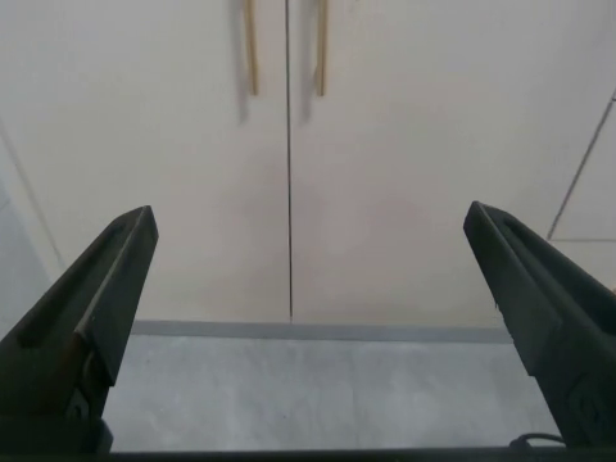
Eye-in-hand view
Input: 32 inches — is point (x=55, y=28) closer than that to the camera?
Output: Yes.
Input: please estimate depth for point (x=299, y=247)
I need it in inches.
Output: 25.6 inches.
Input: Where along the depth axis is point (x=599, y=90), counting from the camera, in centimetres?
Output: 50.7 centimetres.
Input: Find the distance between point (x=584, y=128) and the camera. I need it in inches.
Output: 21.1 inches.
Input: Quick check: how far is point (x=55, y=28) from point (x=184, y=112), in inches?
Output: 6.4 inches.
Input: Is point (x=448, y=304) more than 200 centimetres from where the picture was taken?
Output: No.
